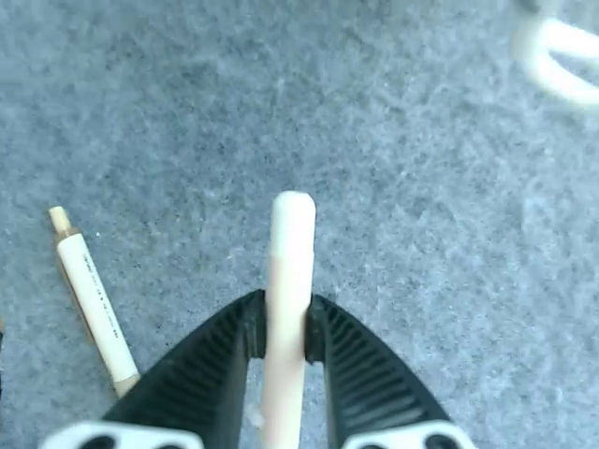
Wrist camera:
(1) How far does the camera sit from the spot at x=35, y=284? Report lengths in m. Roughly is fine.
Solution: 0.18
(2) What's the distance from my viewpoint to the spot at x=182, y=74? Report lengths in m. Roughly is fine.
Solution: 0.17
(3) Is the spot at x=575, y=84 at a shallower depth than the spot at x=258, y=314? (yes/no)
Solution: no
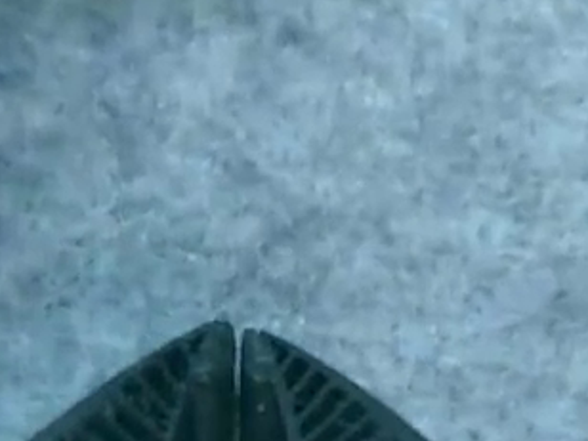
(4) How far does the camera sit from the spot at x=52, y=356? Report lengths in m. Roughly is fine.
Solution: 0.13
(5) What's the distance from my viewpoint to the spot at x=27, y=356? Report lengths in m. Roughly is fine.
Solution: 0.13
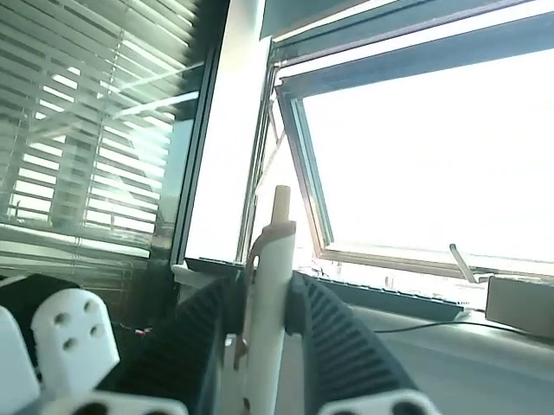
(6) How far does the camera sit from the spot at x=162, y=362? Report lengths in m. Roughly is fine.
Solution: 0.09
(7) What's the distance from my viewpoint to the spot at x=80, y=68? Report lengths in m. Roughly is fine.
Solution: 0.80
